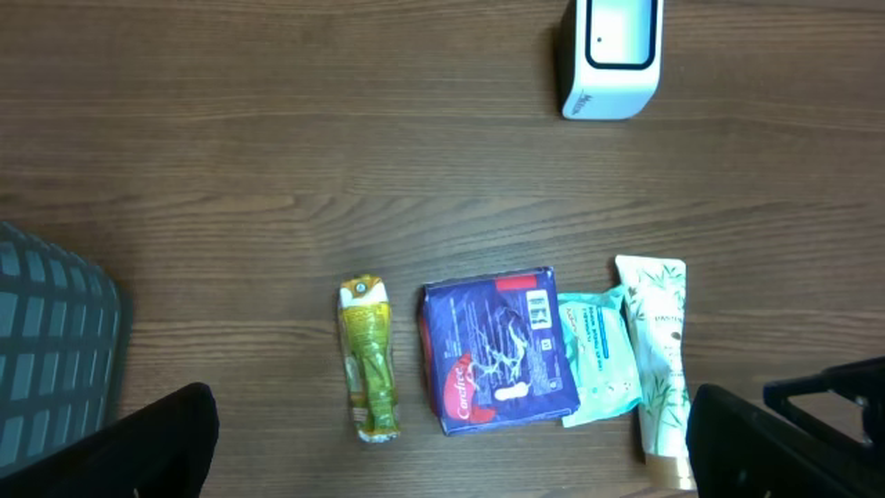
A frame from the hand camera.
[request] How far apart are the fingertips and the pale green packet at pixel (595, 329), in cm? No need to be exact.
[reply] approximately 36 cm
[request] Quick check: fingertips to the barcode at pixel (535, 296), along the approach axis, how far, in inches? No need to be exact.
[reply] approximately 11 in
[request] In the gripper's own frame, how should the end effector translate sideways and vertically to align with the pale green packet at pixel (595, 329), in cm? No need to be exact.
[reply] right: 14 cm, then down: 18 cm
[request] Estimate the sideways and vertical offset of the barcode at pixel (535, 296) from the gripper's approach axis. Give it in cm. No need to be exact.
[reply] right: 8 cm, then down: 14 cm
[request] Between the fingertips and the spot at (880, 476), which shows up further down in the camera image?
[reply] the spot at (880, 476)
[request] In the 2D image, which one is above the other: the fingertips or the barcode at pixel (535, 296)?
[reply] the barcode at pixel (535, 296)
